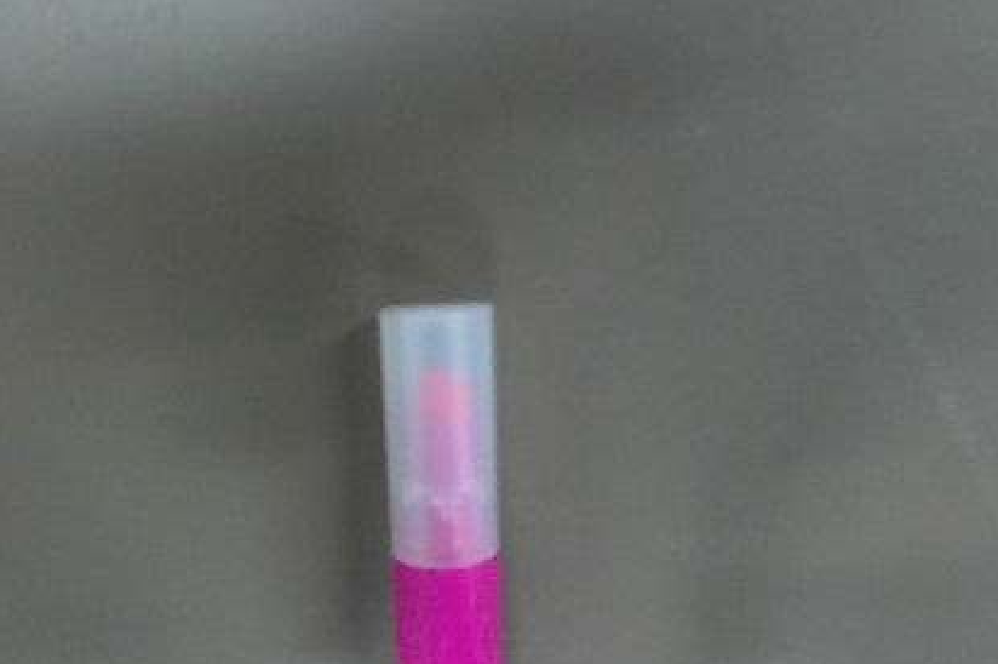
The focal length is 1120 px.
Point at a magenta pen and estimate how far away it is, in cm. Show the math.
Pixel: (437, 350)
Edge pixels: (398, 656), (499, 653)
Size in the image = √((499 - 398)² + (656 - 653)²) = 101 px
Real size ≈ 1.6 cm
Depth = focal length · real size / size in the image = 1120 · 1.6 / 101 = 17.7 cm
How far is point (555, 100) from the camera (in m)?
0.168
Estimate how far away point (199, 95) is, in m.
0.170
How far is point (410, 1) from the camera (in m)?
0.166
